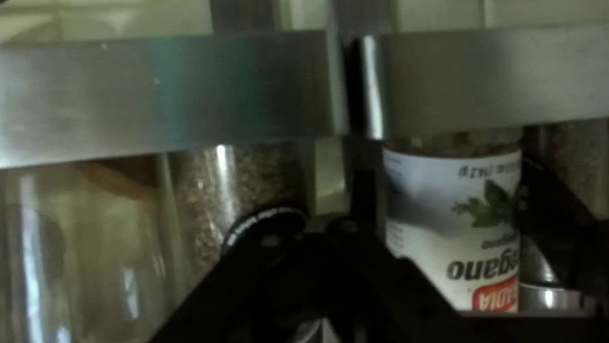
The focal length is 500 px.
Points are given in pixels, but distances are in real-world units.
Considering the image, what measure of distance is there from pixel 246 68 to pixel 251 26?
0.085 metres

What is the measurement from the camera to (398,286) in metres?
0.094

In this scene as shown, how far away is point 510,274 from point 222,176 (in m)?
0.091

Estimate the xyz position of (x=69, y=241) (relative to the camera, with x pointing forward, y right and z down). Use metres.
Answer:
(0.142, -0.062, 0.018)

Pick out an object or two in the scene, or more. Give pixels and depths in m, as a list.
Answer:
- white oregano label (464,247): 0.141 m

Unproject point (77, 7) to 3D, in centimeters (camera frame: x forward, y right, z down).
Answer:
(18.9, -8.2, -6.0)

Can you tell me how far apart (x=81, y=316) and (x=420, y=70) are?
0.362 ft

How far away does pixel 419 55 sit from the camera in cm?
11.5

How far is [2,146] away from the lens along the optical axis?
10.8 centimetres

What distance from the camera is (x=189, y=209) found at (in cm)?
14.7

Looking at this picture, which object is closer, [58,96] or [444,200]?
[58,96]

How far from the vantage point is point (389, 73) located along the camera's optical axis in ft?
0.377

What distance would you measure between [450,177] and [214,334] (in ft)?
0.255

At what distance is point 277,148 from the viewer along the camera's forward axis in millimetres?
138

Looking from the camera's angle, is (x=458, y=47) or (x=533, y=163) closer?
(x=458, y=47)

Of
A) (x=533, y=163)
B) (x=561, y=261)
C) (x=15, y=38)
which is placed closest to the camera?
(x=561, y=261)

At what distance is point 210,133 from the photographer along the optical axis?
0.112 metres

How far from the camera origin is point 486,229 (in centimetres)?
14.1
